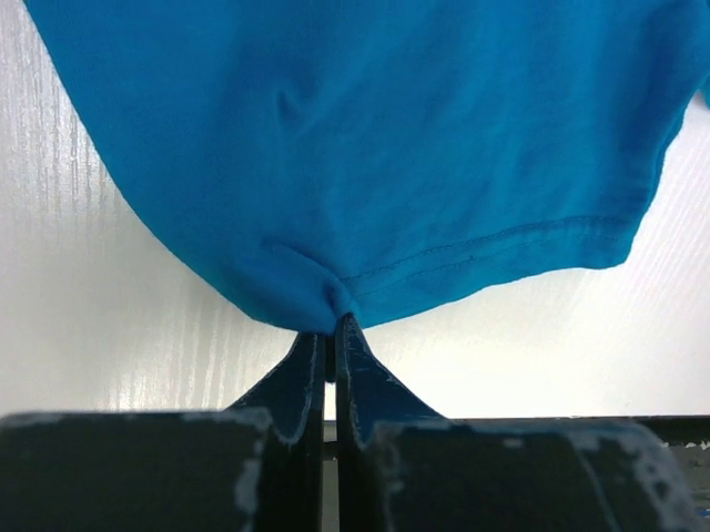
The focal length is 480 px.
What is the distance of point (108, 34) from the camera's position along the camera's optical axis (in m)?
0.108

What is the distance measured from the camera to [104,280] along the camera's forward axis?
0.135 metres

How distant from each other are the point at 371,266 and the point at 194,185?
0.059m

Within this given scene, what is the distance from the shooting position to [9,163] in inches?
4.52

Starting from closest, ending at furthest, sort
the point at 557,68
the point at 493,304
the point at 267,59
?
the point at 267,59, the point at 557,68, the point at 493,304

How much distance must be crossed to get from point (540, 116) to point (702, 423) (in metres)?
0.215

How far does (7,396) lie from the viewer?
0.144m

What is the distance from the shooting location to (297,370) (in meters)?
0.098

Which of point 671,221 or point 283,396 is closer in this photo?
point 283,396

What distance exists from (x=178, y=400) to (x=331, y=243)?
0.077 meters

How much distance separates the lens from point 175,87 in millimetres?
117

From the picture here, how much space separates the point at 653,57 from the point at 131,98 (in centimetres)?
15.0

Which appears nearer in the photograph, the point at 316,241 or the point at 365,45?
the point at 365,45

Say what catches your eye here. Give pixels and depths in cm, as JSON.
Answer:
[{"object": "sleeve hem", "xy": [304, 290], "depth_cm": 14.6}]

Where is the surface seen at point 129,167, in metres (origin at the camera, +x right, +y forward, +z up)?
(-0.059, 0.122, 0.025)

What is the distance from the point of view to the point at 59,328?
0.138m

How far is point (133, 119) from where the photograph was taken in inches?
4.63

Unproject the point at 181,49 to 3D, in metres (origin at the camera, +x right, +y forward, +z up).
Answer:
(-0.042, 0.114, 0.052)
